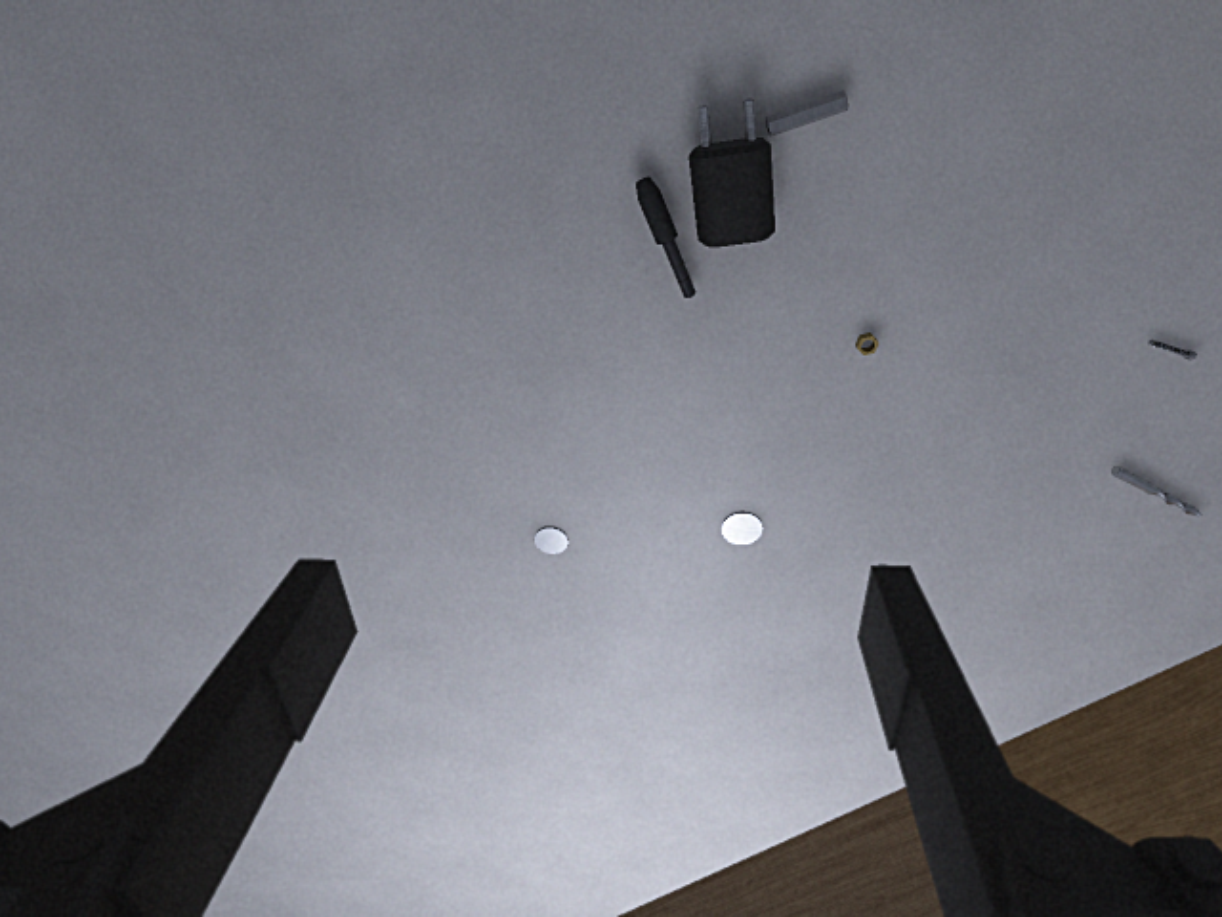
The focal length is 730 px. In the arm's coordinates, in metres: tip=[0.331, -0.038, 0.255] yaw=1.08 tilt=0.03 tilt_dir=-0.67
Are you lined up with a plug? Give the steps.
Plug: at (663, 230)
Where the gripper would land: (655, 195)
Error right in the image: about 0.004 m
Error up in the image: about -0.015 m
Image right, in the arm's axes = (cos(yaw), sin(yaw)) = (cos(1.08), sin(1.08)) = (0.471, 0.882)
Image up, in the arm's axes = (-sin(yaw), cos(yaw)) = (-0.882, 0.471)
Move = error right * image right + error up * image up = 0.004 * (0.471, 0.882) + (-0.015) * (-0.882, 0.471) = (0.015, -0.004) m
Target = tip + move = (0.331, -0.038) + (0.015, -0.004) = (0.346, -0.042) m
Distance to move = sqrt(0.015^2 + (-0.004)^2) = 0.016 m
Lined up (within 0.02 m)? 0.016 < 0.02, so yes
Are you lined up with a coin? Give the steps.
Coin: at (741, 528)
Where the gripper would land: (655, 195)
Error right in the image: about 0.050 m
Error up in the image: about -0.195 m
Image right, in the arm's axes = (cos(yaw), sin(yaw)) = (cos(1.08), sin(1.08)) = (0.471, 0.882)
Image up, in the arm's axes = (-sin(yaw), cos(yaw)) = (-0.882, 0.471)
Move = error right * image right + error up * image up = 0.050 * (0.471, 0.882) + (-0.195) * (-0.882, 0.471) = (0.196, -0.048) m
Target = tip + move = (0.331, -0.038) + (0.196, -0.048) = (0.527, -0.086) m
Distance to move = sqrt(0.196^2 + (-0.048)^2) = 0.202 m
Lined up (within 0.02 m)? 0.202 >= 0.02, so no
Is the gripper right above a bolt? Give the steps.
Bolt: at (1175, 350)
Where the gripper would land: (655, 195)
Error right in the image: about 0.259 m
Error up in the image: about -0.076 m
Image right, in the arm's axes = (cos(yaw), sin(yaw)) = (cos(1.08), sin(1.08)) = (0.471, 0.882)
Image up, in the arm's axes = (-sin(yaw), cos(yaw)) = (-0.882, 0.471)
Move = error right * image right + error up * image up = 0.259 * (0.471, 0.882) + (-0.076) * (-0.882, 0.471) = (0.189, 0.193) m
Target = tip + move = (0.331, -0.038) + (0.189, 0.193) = (0.520, 0.155) m
Distance to move = sqrt(0.189^2 + 0.193^2) = 0.270 m
Lined up (within 0.02 m)? 0.270 >= 0.02, so no
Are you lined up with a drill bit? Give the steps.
Drill bit: at (1152, 490)
Where the gripper would land: (655, 195)
Error right in the image: about 0.279 m
Error up in the image: about -0.161 m
Image right, in the arm's axes = (cos(yaw), sin(yaw)) = (cos(1.08), sin(1.08)) = (0.471, 0.882)
Image up, in the arm's axes = (-sin(yaw), cos(yaw)) = (-0.882, 0.471)
Move = error right * image right + error up * image up = 0.279 * (0.471, 0.882) + (-0.161) * (-0.882, 0.471) = (0.273, 0.170) m
Target = tip + move = (0.331, -0.038) + (0.273, 0.170) = (0.604, 0.132) m
Distance to move = sqrt(0.273^2 + 0.170^2) = 0.322 m
Lined up (within 0.02 m)? 0.322 >= 0.02, so no
